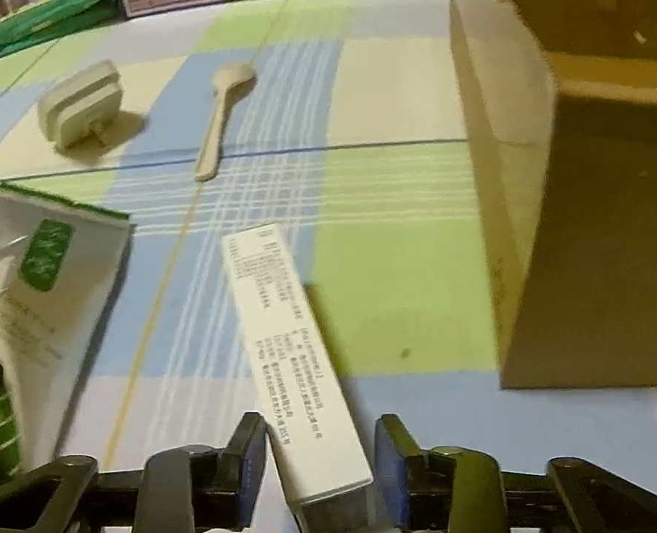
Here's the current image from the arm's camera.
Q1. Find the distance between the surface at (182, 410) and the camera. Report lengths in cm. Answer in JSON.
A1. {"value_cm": 21.6}

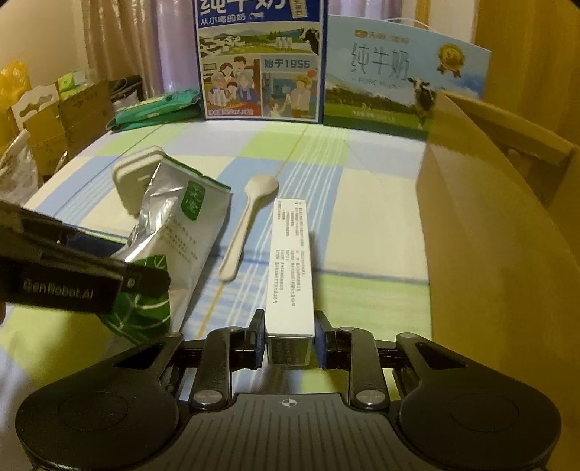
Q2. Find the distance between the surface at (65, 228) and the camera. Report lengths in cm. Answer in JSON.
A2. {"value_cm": 14.8}

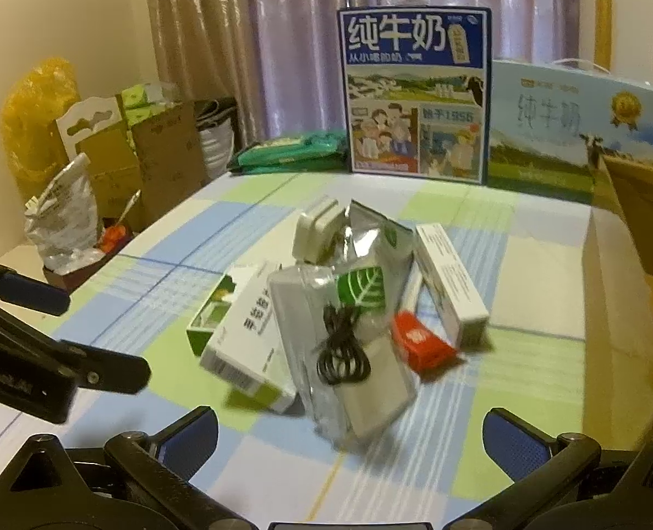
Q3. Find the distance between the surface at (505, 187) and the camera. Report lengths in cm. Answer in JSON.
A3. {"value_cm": 58.0}

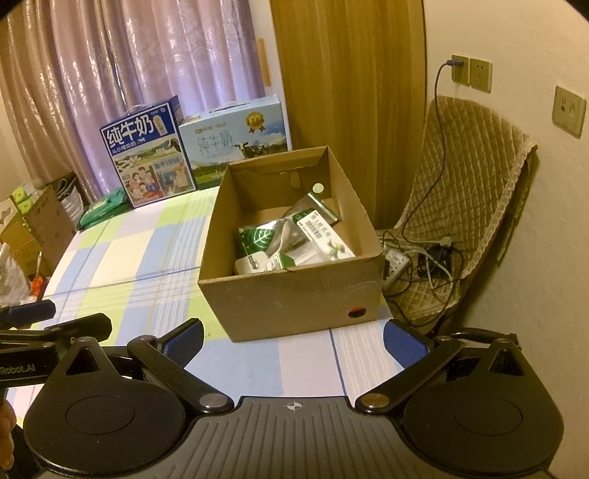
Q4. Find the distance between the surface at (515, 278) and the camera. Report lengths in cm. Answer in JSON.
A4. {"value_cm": 58.4}

